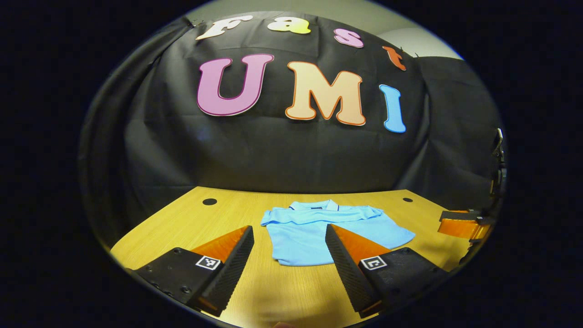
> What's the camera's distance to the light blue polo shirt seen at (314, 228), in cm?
around 35.4 centimeters
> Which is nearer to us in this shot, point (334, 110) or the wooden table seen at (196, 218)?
the wooden table seen at (196, 218)
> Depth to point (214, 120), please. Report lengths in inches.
around 19.6 inches
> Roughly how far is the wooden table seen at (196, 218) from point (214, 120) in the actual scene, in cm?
around 41.8 centimeters
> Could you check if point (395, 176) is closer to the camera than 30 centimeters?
no
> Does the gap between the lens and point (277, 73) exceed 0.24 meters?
yes
